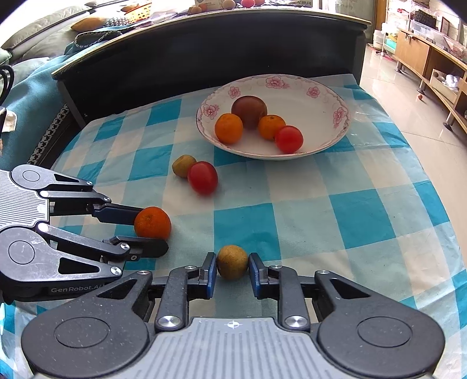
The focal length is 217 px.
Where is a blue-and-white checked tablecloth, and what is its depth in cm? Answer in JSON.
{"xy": [362, 210], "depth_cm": 17.7}
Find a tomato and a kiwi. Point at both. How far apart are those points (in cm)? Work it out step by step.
Tomato: pixel (203, 178), depth ≈ 20.1 cm
Kiwi: pixel (183, 165), depth ≈ 21.9 cm
Offset in the image plane ≈ 2.8 cm
Depth offset = 21.9 − 20.1 = 1.8 cm
Total distance = √(offset in the image plane² + depth offset²) = √(2.8² + 1.8²) = 3.3 cm
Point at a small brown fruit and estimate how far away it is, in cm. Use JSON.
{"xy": [232, 262], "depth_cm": 13.3}
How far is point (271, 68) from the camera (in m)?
0.301
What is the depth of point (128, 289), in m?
0.079
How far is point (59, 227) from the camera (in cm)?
21.9
